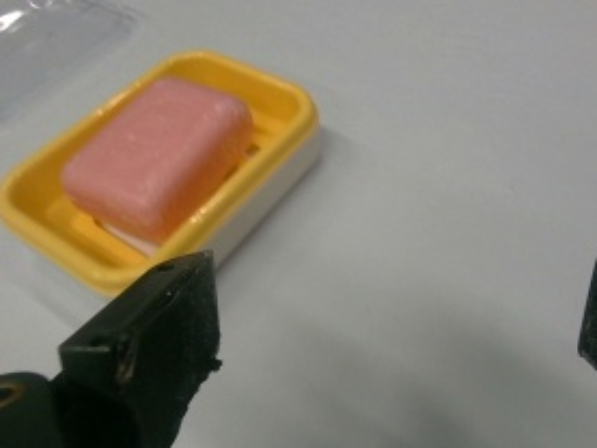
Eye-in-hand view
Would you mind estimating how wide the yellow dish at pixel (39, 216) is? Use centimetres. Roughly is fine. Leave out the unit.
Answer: 13
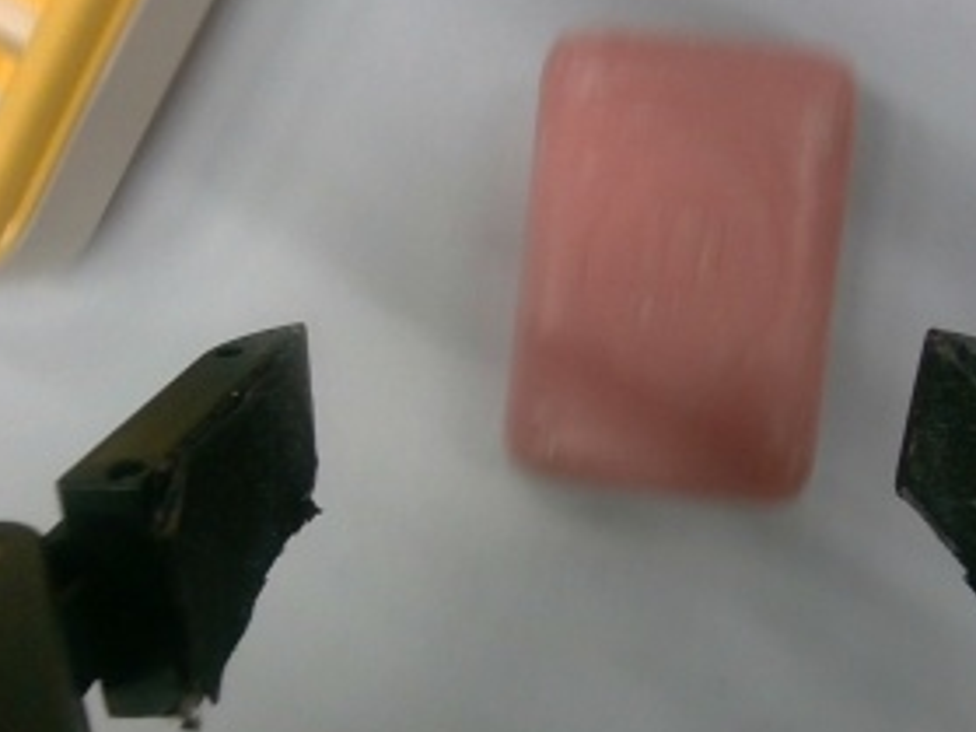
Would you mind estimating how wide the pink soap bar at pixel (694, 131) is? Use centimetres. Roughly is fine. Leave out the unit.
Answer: 5
